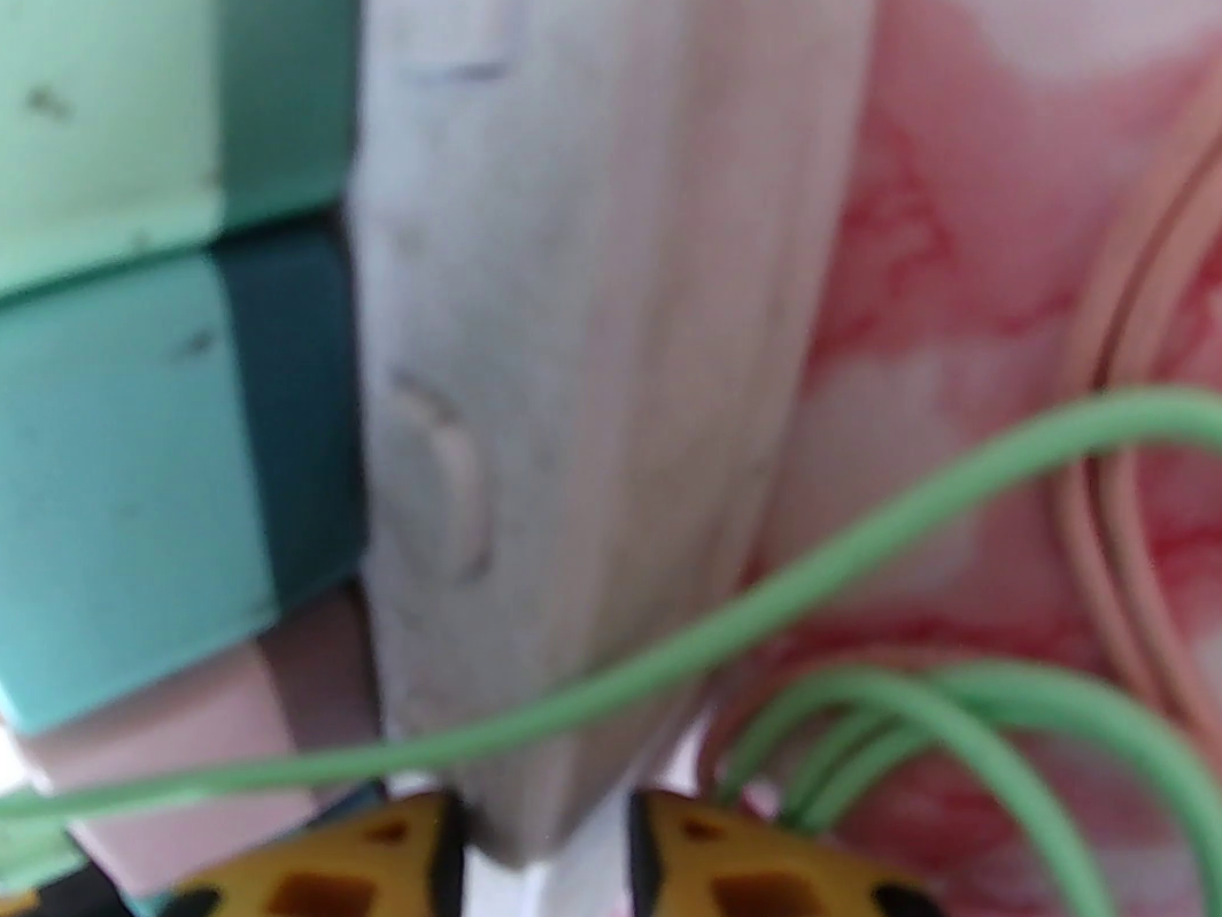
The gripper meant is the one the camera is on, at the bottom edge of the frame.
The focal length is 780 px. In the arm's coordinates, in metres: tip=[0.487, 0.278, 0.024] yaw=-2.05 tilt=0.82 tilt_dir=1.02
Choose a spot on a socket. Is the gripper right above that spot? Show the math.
Socket: at (572, 353)
Spot straight below the gripper: (565, 836)
Error right in the picture ≈ 0.012 m
Error up in the picture ≈ 0.067 m
Picture right, in the arm's axes = (cos(yaw), sin(yaw)) = (cos(-2.05), sin(-2.05)) = (-0.461, -0.887)
Picture up, in the arm's axes = (-sin(yaw), cos(yaw)) = (0.887, -0.461)
Move = error right × picture right + error up × picture up = 0.012 × (-0.461, -0.887) + 0.067 × (0.887, -0.461) = (0.054, -0.042) m
Target = tip + move = (0.487, 0.278) + (0.054, -0.042) = (0.541, 0.236) m
Distance to move = √(0.054² + (-0.042)²) = 0.068 m
Lined up (within 0.02 m)? 0.068 ≥ 0.02, so no
